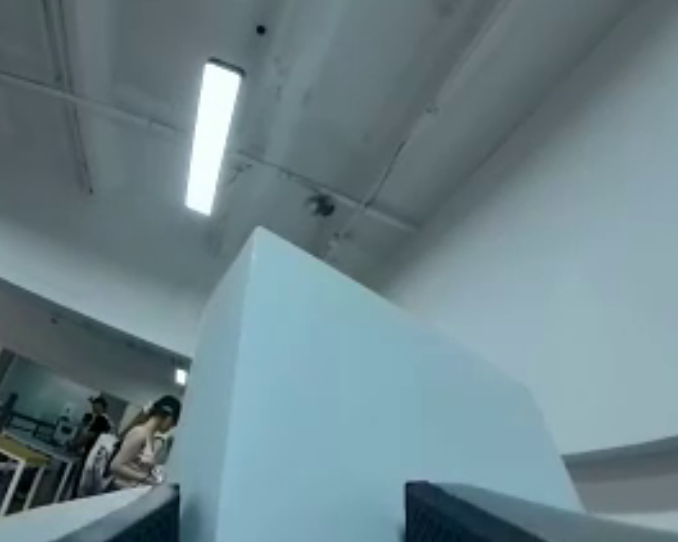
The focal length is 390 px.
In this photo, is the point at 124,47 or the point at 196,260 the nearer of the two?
the point at 124,47

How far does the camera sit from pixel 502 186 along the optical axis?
1.882 meters

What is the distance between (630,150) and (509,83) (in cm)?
80.0

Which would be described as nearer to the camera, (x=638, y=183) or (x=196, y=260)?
(x=638, y=183)

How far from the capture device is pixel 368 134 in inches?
94.12

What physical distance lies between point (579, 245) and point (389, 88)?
4.509ft

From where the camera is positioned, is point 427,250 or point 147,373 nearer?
point 427,250

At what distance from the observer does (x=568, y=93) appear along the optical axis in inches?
62.82

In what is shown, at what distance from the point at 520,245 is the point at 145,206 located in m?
3.420

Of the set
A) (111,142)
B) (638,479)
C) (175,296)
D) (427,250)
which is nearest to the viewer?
(638,479)

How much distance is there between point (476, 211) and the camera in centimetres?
202.7

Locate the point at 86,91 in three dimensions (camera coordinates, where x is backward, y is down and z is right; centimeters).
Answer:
(-246.3, -140.8, -187.6)

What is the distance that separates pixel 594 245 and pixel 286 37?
1.673 meters

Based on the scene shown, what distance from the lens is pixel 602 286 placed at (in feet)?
3.636

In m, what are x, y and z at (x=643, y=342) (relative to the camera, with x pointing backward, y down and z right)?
(-0.900, 0.177, 0.810)

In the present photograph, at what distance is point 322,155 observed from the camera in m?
2.607

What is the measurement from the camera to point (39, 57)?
7.857 ft

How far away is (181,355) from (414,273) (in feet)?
7.024

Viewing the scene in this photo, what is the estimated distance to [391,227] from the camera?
275.3 centimetres

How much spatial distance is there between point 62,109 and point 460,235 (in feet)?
10.391

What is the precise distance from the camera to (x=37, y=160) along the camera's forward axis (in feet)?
11.090

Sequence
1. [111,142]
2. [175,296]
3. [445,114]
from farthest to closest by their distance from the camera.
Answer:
[175,296] → [111,142] → [445,114]

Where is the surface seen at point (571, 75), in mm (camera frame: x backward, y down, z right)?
(-1617, -911, 1093)
